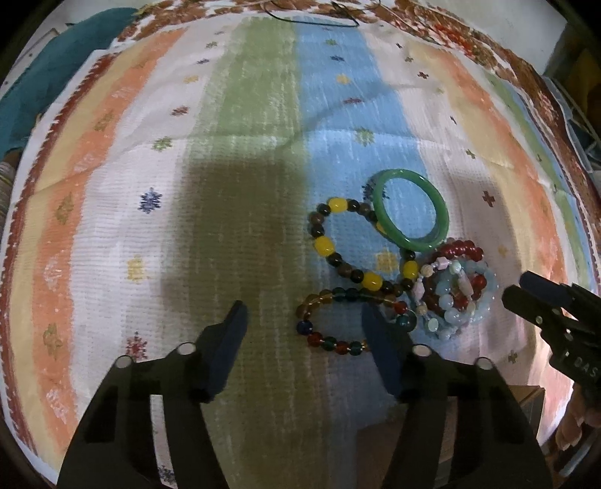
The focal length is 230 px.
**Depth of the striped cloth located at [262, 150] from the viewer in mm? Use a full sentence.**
In camera coordinates, the striped cloth located at [262, 150] has a depth of 182 millimetres.

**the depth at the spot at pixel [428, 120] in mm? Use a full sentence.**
Looking through the camera, the spot at pixel [428, 120] is about 214 millimetres away.

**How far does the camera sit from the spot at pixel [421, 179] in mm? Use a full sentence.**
The depth of the spot at pixel [421, 179] is 183 millimetres.

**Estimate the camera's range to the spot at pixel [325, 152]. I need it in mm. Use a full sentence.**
The depth at the spot at pixel [325, 152] is 187 millimetres.

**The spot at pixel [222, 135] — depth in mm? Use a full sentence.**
The camera sees the spot at pixel [222, 135] at a depth of 182 millimetres.

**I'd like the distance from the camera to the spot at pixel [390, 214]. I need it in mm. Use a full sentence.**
From where the picture was taken, the spot at pixel [390, 214] is about 176 millimetres away.

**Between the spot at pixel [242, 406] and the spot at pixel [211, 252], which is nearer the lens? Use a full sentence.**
Comparing the spot at pixel [211, 252] with the spot at pixel [242, 406], the nearer to the camera is the spot at pixel [242, 406].

